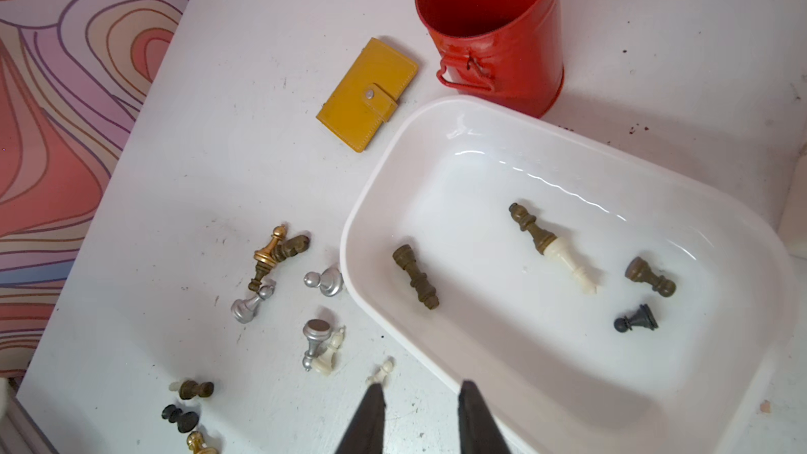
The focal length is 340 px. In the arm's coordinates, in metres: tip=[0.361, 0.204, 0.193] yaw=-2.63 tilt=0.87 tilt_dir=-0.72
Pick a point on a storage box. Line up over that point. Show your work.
Storage box: at (535, 365)
Going straight down, the gripper lands at: (515, 359)
Offset right in the image: about 0.014 m
Offset up in the image: about -0.003 m
Image right, in the arm's axes = (cos(yaw), sin(yaw)) = (cos(-2.63), sin(-2.63)) = (-0.872, -0.490)
Image up, in the arm's axes = (-sin(yaw), cos(yaw)) = (0.490, -0.872)
Move = offset right * image right + offset up * image up = 0.014 * (-0.872, -0.490) + (-0.003) * (0.490, -0.872) = (-0.014, -0.004) m
Target = tip + move = (0.361, 0.204) + (-0.014, -0.004) = (0.347, 0.200) m
Distance to move = sqrt((-0.014)^2 + (-0.004)^2) = 0.015 m
Lined up before moving (within 0.02 m)? 0.015 < 0.02, so yes
